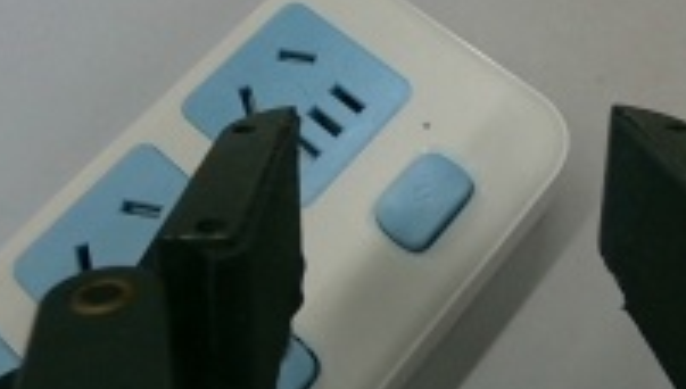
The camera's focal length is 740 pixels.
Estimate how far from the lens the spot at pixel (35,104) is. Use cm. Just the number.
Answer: 18.7
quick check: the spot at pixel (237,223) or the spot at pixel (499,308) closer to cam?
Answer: spot at pixel (237,223)
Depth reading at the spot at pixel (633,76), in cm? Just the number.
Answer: 17.4
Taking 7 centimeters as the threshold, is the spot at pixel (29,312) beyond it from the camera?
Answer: yes
